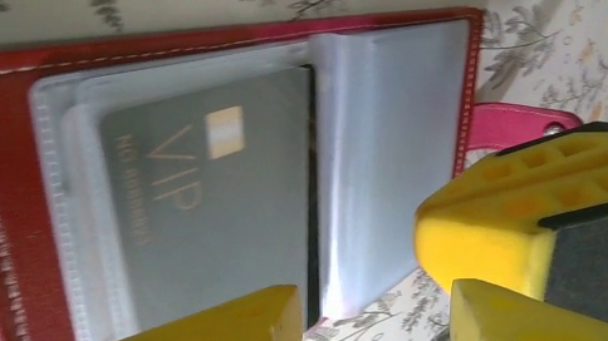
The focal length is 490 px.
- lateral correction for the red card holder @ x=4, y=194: 6 cm to the left
